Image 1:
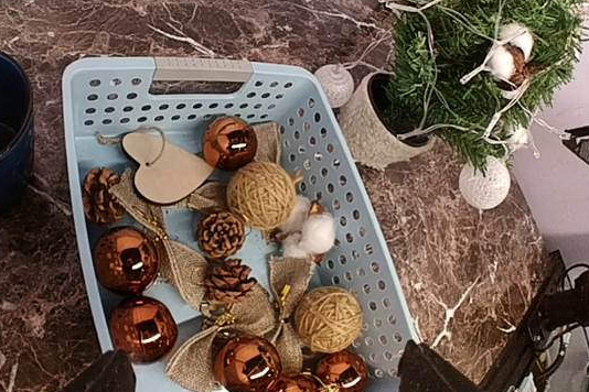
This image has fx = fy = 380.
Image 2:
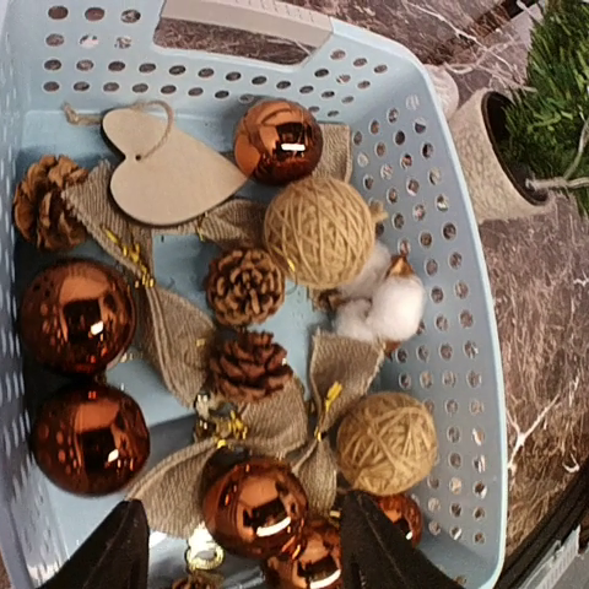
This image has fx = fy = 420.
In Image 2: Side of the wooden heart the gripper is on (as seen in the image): right
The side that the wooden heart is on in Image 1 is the left.
